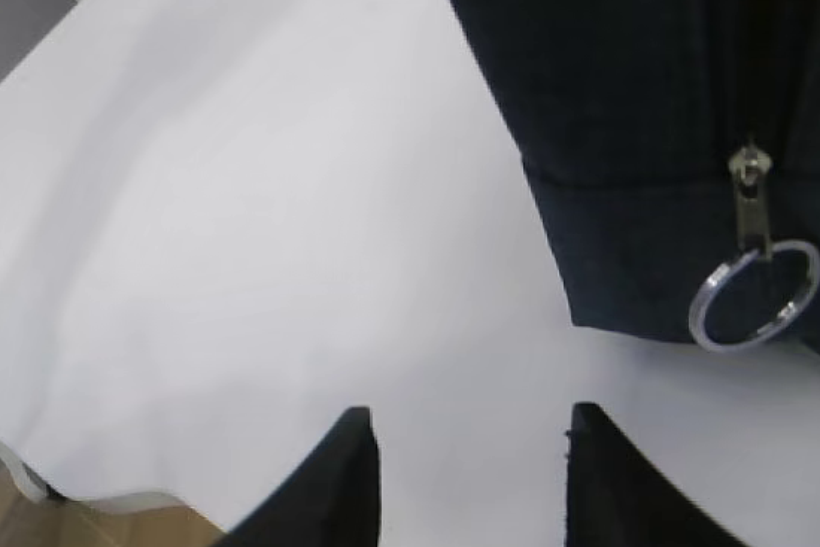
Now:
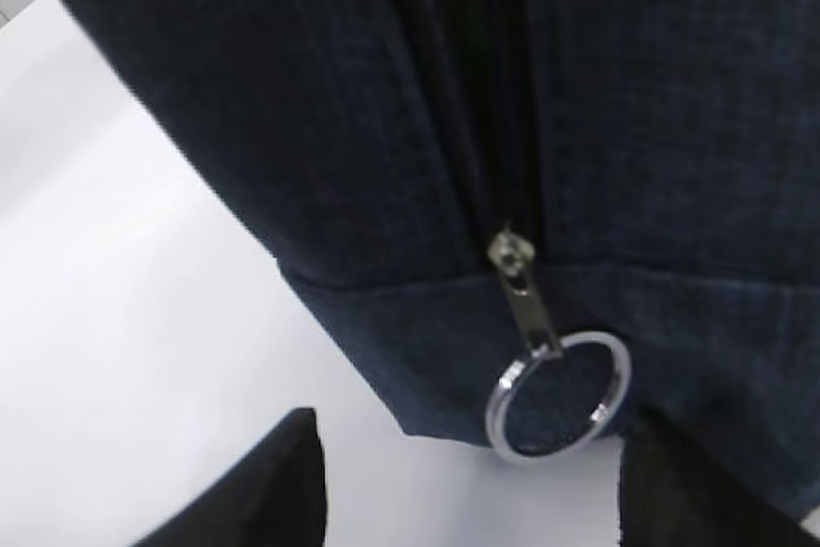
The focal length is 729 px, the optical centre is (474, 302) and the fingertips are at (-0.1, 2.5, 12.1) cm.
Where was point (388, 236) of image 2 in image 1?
[639, 143]
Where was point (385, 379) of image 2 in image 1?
[588, 272]
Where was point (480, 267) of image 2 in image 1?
[716, 175]
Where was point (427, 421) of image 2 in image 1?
[609, 312]
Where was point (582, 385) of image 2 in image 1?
[769, 288]
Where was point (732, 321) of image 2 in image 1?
out of view
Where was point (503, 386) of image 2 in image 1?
[711, 281]
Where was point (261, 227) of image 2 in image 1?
[525, 130]
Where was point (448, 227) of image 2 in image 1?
[696, 137]
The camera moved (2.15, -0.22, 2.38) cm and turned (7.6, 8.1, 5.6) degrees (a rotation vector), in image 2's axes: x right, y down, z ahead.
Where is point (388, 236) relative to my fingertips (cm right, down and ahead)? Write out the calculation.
Match in image 1: (639, 143)
Lens distortion: small
With the camera's turn undone = (639, 143) rotated by (-7.6, -8.1, -5.6) degrees = (520, 234)
Disparity in x = 520 - 388 = 132 px
Pixels from centre = 520 - 474 = 46 px
Depth = (focal length · move right - pixels from centre · move ahead) / disparity = (729 · 2.15 - 46 · 2.38) / 132 = (1567.35 - 109.48) / 132 = 1457.87 / 132 = 11.0 cm
Right of the camera = (x - centre x) · depth / focal length = (388 - 474) · 11.0 / 729 = -1.3 cm
Down from the camera = (y - centre y) · depth / focal length = (236 - 302) · 11.0 / 729 = -1.0 cm
Offset = (right, down, depth) - fingertips = (-1.3, -1.0, 11.0) - (-0.1, 2.5, 12.1) = (-1.2, -3.5, -1.1) cm
Is that point where the fingertips would close? no
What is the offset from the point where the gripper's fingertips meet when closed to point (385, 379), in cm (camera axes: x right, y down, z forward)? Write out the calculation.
Match in image 1: (588, 272)
Lens distortion: small
With the camera's turn undone = (588, 272) rotated by (-7.6, -8.1, -5.6) degrees = (485, 363)
Disparity in x = 485 - 385 = 100 px
Pixels from centre = 485 - 474 = 11 px
Depth = (focal length · move right - pixels from centre · move ahead) / disparity = (729 · 2.15 - 11 · 2.38) / 100 = (1567.35 - 26.18) / 100 = 1541.17 / 100 = 15.4 cm
Right of the camera = (x - centre x) · depth / focal length = (385 - 474) · 15.4 / 729 = -1.9 cm
Down from the camera = (y - centre y) · depth / focal length = (379 - 302) · 15.4 / 729 = 1.6 cm
Offset = (right, down, depth) - fingertips = (-1.9, 1.6, 15.4) - (-0.1, 2.5, 12.1) = (-1.8, -0.9, 3.3) cm
Is that point where the fingertips would close? no
